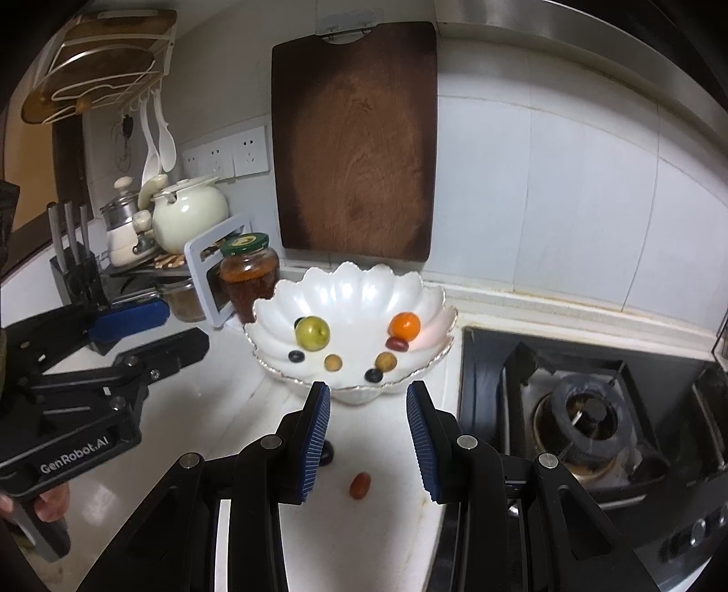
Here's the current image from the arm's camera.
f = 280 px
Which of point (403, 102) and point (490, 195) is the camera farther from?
point (490, 195)
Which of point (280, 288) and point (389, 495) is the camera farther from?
point (280, 288)
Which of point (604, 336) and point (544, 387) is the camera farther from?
point (604, 336)
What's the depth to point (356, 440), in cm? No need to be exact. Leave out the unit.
28
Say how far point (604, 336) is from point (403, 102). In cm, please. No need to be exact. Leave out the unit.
53
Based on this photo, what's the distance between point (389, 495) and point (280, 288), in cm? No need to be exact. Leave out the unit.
34
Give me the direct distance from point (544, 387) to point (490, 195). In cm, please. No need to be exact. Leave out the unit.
29
